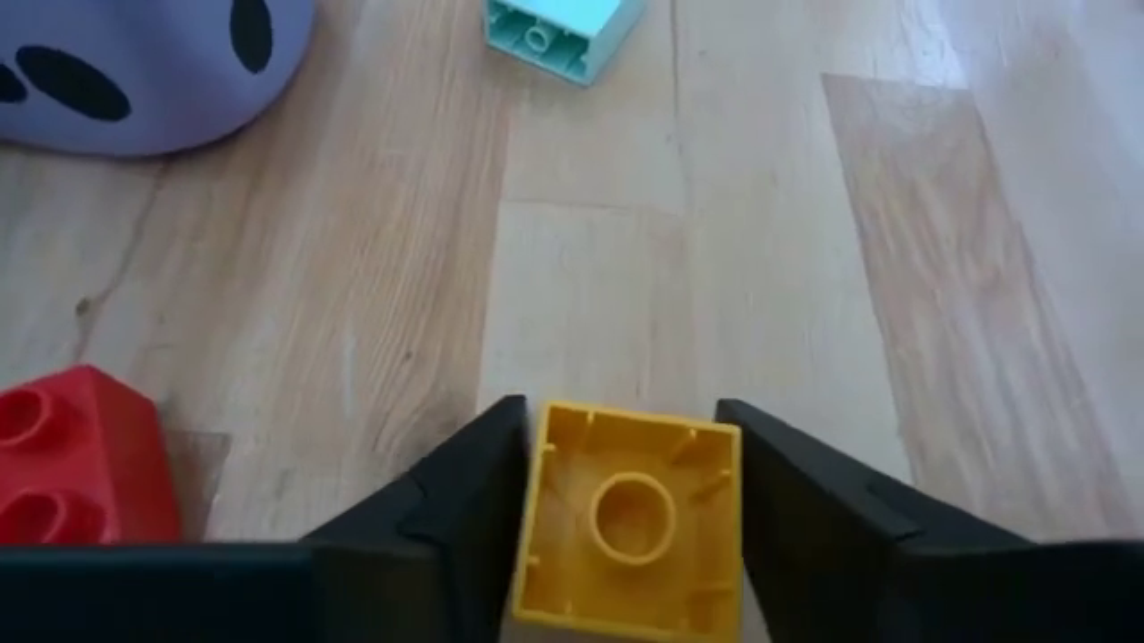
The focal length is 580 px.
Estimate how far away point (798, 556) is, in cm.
7.5
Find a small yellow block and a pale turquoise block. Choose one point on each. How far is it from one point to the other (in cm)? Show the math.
Small yellow block: at (624, 518), depth ≈ 9.1 cm
Pale turquoise block: at (562, 36), depth ≈ 14.8 cm
Offset across the image ≈ 10.6 cm
Depth offset = 14.8 − 9.1 = 5.7 cm
Distance = √(offset across the image² + depth offset²) = √(10.6² + 5.7²) = 12.0 cm
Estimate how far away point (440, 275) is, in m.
0.118
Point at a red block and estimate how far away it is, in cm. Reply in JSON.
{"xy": [81, 454], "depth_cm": 8.3}
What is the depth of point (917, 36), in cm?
16.9
